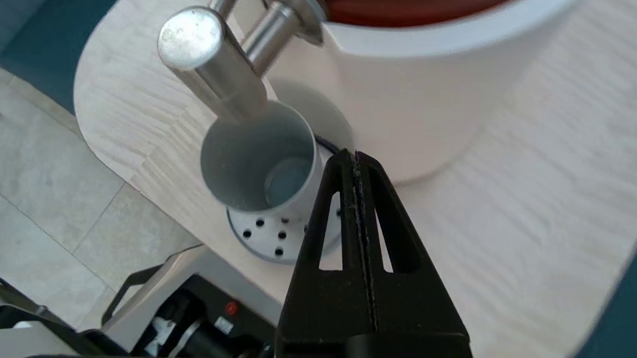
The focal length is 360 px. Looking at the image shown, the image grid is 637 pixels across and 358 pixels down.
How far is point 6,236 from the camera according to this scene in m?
1.34

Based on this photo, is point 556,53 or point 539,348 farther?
point 556,53

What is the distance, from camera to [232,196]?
24.4 centimetres

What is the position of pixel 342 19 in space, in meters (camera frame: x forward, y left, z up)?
(0.147, -0.010, 0.066)

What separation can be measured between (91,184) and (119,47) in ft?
3.50

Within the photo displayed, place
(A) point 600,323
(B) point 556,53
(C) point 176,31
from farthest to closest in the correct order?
(B) point 556,53 → (A) point 600,323 → (C) point 176,31

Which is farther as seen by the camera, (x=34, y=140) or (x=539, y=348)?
(x=34, y=140)

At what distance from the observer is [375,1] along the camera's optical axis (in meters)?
0.14

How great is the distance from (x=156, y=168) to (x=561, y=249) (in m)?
0.42

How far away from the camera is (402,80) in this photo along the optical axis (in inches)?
6.30

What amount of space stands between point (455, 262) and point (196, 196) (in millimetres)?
275

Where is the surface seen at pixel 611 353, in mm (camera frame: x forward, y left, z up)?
(305, -253, -151)

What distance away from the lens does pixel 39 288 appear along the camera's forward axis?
1266 mm

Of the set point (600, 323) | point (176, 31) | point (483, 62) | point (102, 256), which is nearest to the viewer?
point (176, 31)

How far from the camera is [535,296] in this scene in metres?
0.32

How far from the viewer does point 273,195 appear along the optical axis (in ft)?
1.04

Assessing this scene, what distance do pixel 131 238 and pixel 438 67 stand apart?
1330 mm

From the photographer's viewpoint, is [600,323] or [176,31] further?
[600,323]

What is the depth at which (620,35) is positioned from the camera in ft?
1.17

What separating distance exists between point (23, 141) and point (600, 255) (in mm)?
1840

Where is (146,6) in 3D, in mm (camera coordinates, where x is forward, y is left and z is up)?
(466, 227, 228)

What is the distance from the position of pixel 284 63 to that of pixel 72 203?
1439mm

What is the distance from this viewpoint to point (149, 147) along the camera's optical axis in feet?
1.36
